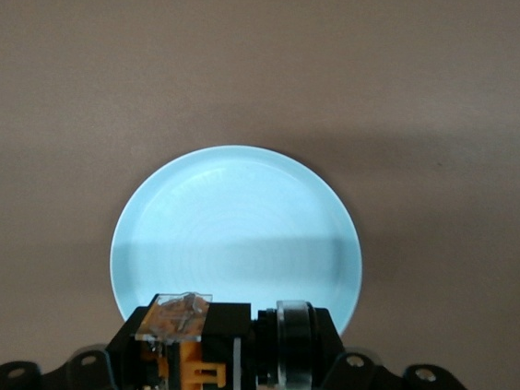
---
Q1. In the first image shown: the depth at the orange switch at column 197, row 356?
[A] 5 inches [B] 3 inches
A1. A

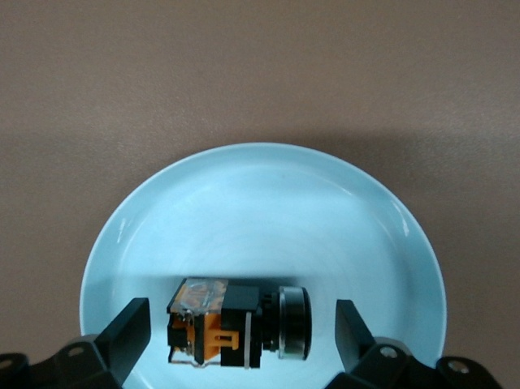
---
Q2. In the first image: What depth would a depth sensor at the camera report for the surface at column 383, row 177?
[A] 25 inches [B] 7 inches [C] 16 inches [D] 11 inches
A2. D

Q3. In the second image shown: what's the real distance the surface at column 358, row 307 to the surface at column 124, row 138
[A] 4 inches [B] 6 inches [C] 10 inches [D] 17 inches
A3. B

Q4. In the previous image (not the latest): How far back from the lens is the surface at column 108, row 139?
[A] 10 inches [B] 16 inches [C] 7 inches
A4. A

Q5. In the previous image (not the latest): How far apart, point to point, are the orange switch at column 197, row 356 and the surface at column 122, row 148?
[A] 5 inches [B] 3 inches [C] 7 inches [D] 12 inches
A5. C

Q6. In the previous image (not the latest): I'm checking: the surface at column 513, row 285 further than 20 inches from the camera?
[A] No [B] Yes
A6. A

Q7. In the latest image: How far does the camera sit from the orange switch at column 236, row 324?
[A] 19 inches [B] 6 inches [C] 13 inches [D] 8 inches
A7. B

